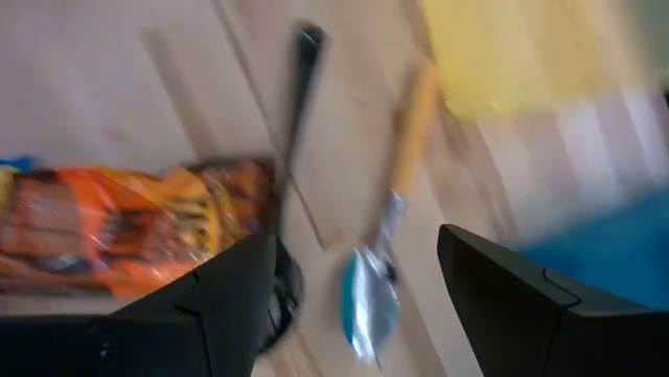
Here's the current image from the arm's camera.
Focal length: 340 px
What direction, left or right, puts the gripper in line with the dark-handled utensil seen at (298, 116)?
left

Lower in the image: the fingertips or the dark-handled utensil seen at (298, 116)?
the fingertips

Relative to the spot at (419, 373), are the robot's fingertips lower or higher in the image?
higher

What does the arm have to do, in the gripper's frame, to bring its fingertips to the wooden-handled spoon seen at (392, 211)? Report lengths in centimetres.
right by 2.8 cm, down by 3.7 cm, forward by 10.8 cm

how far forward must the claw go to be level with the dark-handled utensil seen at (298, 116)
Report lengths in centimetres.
11.4 cm

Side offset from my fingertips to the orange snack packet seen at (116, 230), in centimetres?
left by 11.2 cm

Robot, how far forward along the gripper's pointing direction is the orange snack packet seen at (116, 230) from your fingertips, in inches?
1.8 in

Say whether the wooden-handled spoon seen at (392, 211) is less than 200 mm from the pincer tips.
yes

